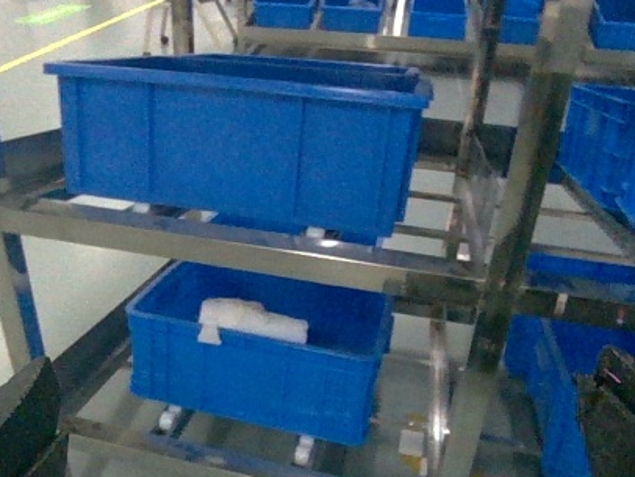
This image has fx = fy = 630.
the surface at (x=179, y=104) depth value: 75.0 centimeters.
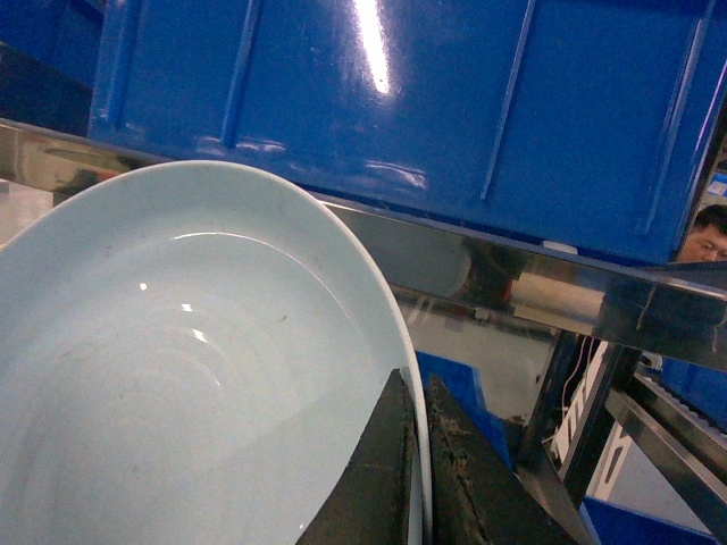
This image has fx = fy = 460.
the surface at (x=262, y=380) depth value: 12.1 centimeters.
